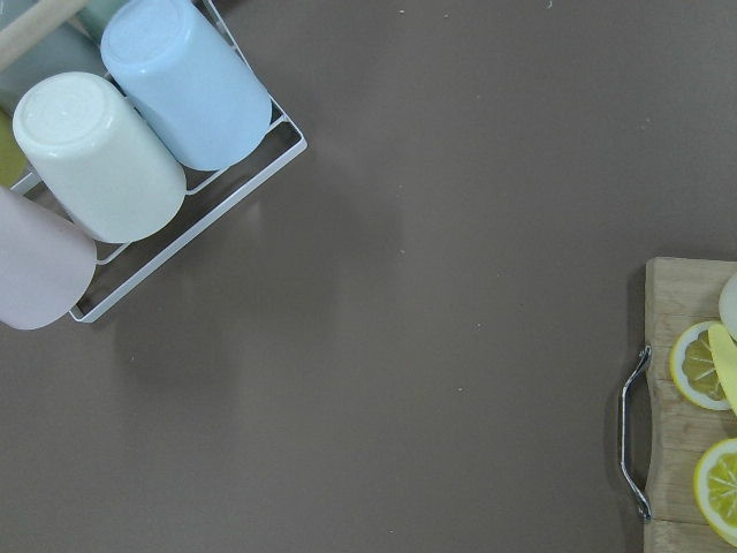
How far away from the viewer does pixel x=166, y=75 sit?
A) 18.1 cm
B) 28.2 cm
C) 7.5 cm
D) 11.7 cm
B

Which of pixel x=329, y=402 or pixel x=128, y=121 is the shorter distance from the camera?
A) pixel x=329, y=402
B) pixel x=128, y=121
B

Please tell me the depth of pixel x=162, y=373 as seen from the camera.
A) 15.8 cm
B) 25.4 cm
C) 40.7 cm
C

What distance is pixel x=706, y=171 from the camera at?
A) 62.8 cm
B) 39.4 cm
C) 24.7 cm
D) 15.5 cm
B

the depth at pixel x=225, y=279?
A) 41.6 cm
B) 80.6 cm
A

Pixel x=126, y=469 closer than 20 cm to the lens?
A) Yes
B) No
B

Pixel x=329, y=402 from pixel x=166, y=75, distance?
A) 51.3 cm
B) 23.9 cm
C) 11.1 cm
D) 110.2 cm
B

